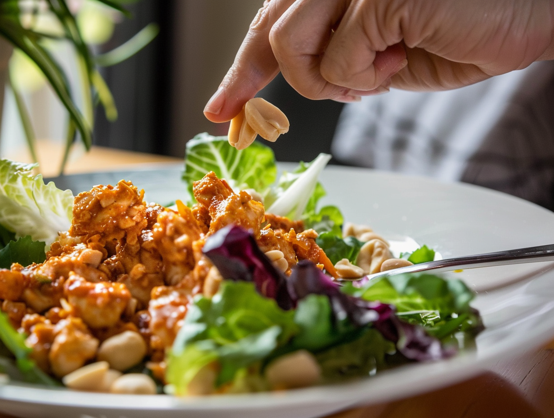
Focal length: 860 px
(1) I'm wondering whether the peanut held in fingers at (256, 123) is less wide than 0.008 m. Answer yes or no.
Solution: No.
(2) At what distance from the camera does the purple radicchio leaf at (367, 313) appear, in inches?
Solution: 11.5 in.
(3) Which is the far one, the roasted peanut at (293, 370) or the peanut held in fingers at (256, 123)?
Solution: The peanut held in fingers.
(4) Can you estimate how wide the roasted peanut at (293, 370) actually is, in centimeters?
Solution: 1.1 cm.
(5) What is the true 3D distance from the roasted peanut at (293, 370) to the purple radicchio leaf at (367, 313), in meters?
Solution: 0.036 m.
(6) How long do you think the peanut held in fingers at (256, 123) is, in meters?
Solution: 0.027 m.
